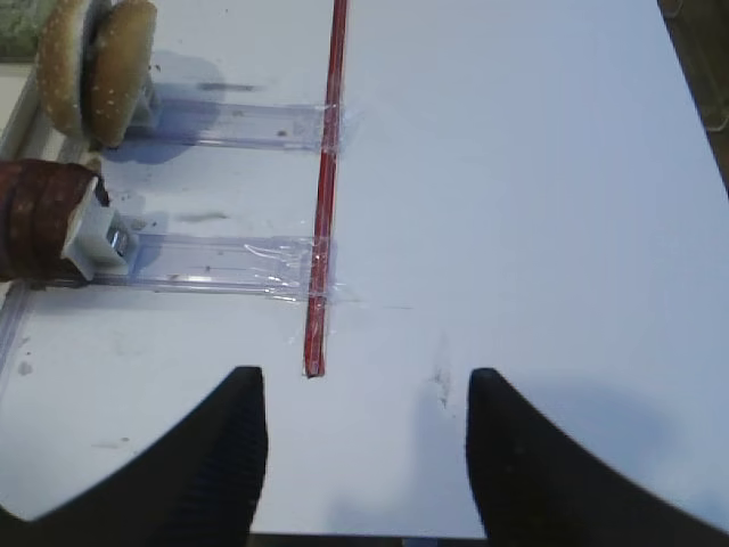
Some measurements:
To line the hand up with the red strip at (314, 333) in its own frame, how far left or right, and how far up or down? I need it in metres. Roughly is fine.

left: 0.03 metres, then down: 0.08 metres

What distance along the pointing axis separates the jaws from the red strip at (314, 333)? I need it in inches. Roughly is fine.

7 inches

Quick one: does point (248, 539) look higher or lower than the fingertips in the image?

lower

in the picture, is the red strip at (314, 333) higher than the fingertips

yes

